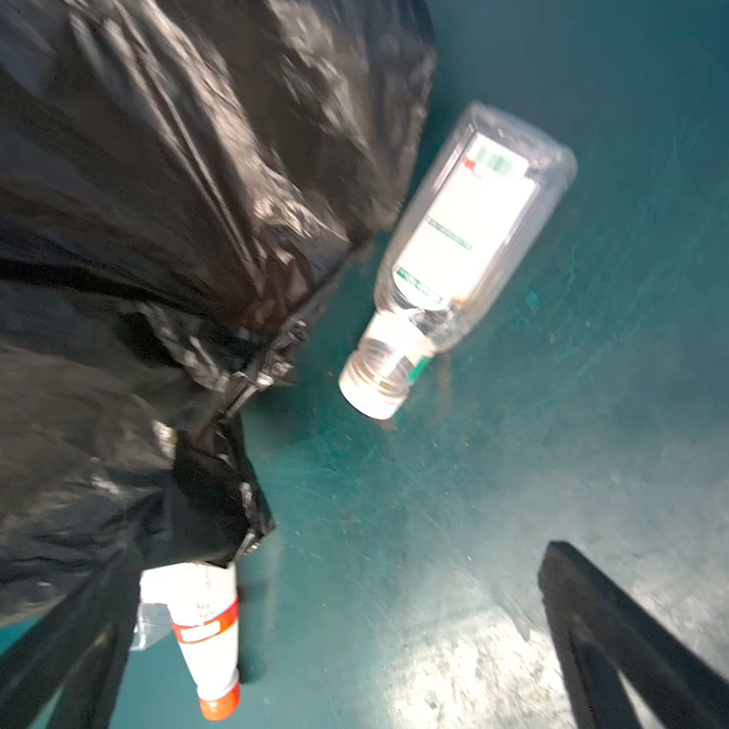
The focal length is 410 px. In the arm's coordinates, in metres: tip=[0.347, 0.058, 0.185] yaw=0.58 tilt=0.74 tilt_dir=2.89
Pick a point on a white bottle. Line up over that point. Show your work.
White bottle: pixel (502, 173)
Going straight down, the gripper lands at: (478, 443)
Offset right in the picture ≈ 0.026 m
Offset up in the picture ≈ 0.123 m
Picture right, in the arm's axes = (cos(yaw), sin(yaw)) = (cos(0.58), sin(0.58)) = (0.836, 0.548)
Picture up, in the arm's axes = (-sin(yaw), cos(yaw)) = (-0.548, 0.836)
Move = offset right × picture right + offset up × picture up = 0.026 × (0.836, 0.548) + 0.123 × (-0.548, 0.836) = (-0.046, 0.117) m
New position = tip + move = (0.347, 0.058) + (-0.046, 0.117) = (0.301, 0.175) m
Distance to move = √((-0.046)² + 0.117²) = 0.126 m
Lined up before moving (within 0.02 m)? 0.126 ≥ 0.02, so no
